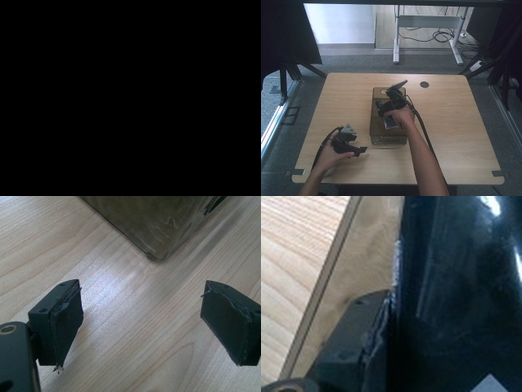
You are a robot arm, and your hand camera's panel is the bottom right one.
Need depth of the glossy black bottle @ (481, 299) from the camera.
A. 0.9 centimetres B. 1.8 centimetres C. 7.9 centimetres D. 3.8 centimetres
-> C
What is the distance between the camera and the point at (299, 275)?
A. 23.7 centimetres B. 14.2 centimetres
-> A
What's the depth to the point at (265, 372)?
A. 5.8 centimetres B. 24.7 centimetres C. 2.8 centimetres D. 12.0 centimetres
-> B
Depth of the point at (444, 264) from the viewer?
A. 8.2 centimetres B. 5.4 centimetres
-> A
